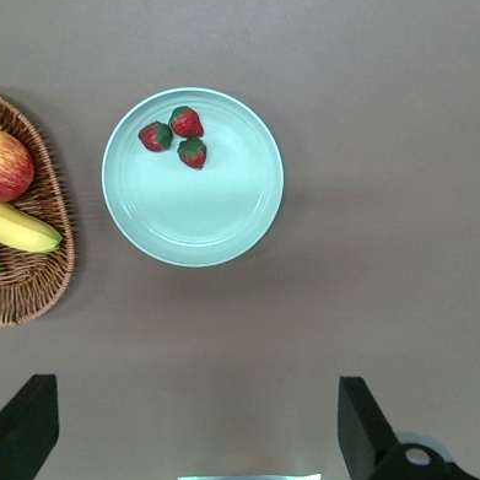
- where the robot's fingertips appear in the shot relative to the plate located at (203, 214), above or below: below
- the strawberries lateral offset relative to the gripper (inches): left by 1.4
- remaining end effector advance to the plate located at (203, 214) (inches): 15.1
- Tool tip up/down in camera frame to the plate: up
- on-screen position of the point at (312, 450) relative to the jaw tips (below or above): below
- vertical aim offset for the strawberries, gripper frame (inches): up by 4.7
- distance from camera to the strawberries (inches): 19.6
